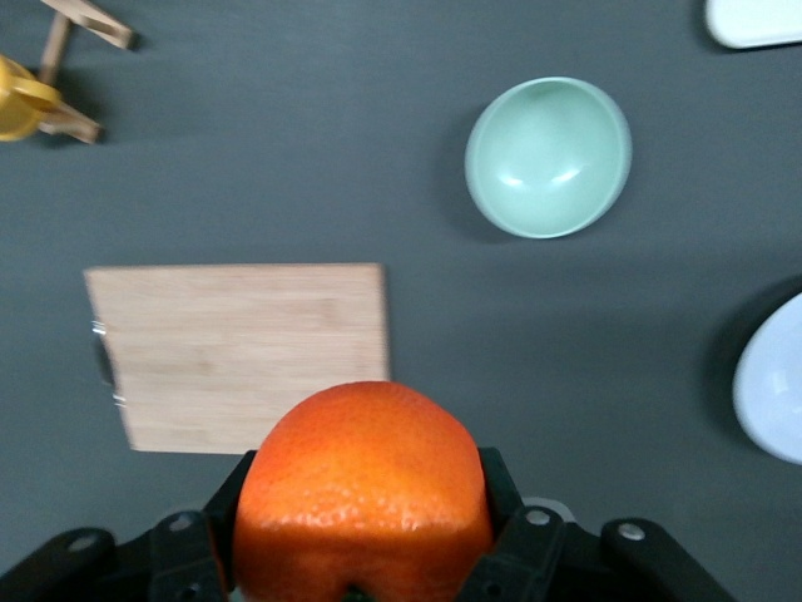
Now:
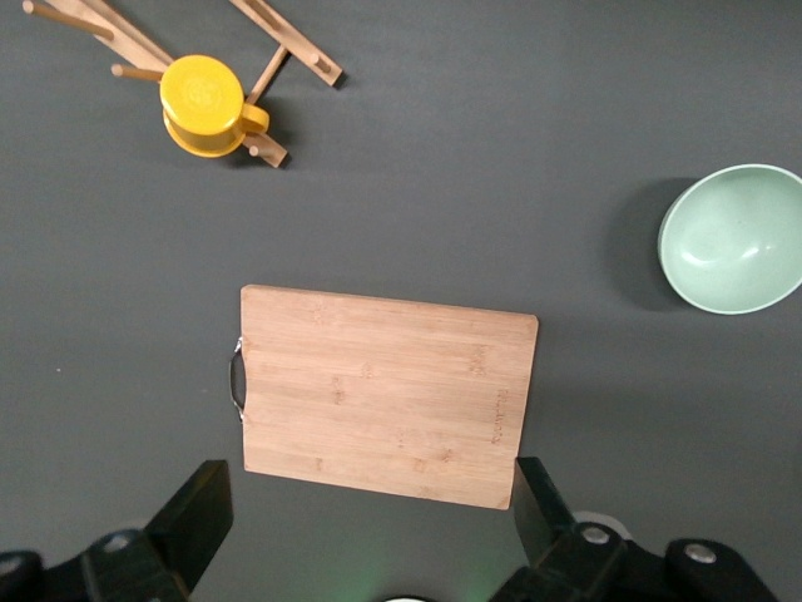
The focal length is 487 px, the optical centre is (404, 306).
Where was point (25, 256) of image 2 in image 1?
out of view
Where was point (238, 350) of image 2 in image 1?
[97, 334]
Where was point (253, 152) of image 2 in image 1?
[48, 130]
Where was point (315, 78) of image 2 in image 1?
[103, 41]
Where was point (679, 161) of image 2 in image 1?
[490, 83]
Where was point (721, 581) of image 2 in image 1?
on the gripper
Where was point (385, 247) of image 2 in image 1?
[217, 212]
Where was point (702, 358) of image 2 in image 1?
[549, 285]
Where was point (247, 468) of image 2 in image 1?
[138, 448]
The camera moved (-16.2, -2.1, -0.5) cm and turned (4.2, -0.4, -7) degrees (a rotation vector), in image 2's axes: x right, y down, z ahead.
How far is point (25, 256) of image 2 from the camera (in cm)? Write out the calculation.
In image 1: out of view, so can't triangulate
Estimated depth: about 58.3 cm
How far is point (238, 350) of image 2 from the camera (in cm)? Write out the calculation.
In image 1: (97, 334)
Lens distortion: small
Corrected for the turn = (97, 334) rotated by (-4.2, 0.4, 7) degrees = (97, 332)
Parallax in x = 97 - 238 = -141 px
Pixels from centre = 97 - 404 = -307 px
Depth = (focal length * move right - pixels from centre * move ahead) / parallax = (487 * (-16.2) - (-307) * (-0.5)) / (-141) = (-7889.4 - 153.5) / (-141) = -8042.9 / (-141) = 57.0 cm
